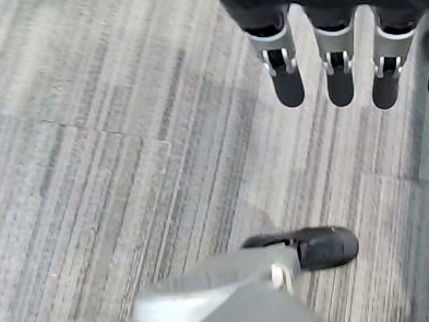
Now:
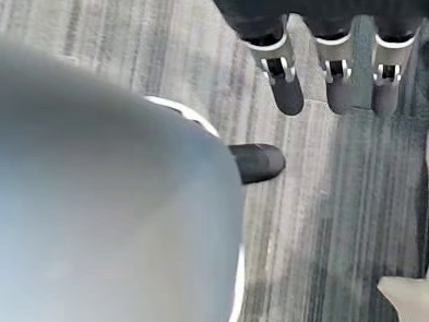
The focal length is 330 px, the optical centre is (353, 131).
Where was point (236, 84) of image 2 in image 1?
[311, 163]
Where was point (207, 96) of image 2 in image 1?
[285, 175]
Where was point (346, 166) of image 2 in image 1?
[419, 247]
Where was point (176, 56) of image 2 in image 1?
[258, 137]
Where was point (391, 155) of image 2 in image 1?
out of view
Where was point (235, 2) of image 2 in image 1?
on the gripper
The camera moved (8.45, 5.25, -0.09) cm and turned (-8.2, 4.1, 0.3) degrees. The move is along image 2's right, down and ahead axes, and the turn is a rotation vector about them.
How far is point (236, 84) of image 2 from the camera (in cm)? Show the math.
Same point in image 1: (311, 163)
Lens distortion: small
Without the rotation = (311, 163) rotated by (8.2, -4.1, -0.3) degrees = (287, 116)
Parallax in x = 287 - 236 = 51 px
Pixels from centre = 287 - 353 = -66 px
Depth = (focal length * move right - pixels from centre * move ahead) / parallax = (330 * 8.45 - (-66) * (-0.09)) / 51 = (2788.5 - 5.94) / 51 = 2782.56 / 51 = 54.6 cm
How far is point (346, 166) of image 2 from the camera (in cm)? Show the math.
Same point in image 1: (419, 247)
Lens distortion: small
Without the rotation = (419, 247) rotated by (8.2, -4.1, -0.3) degrees = (393, 195)
Parallax in x = 393 - 346 = 47 px
Pixels from centre = 393 - 353 = 40 px
Depth = (focal length * move right - pixels from centre * move ahead) / parallax = (330 * 8.45 - 40 * (-0.09)) / 47 = (2788.5 - (-3.6)) / 47 = 2792.1 / 47 = 59.4 cm
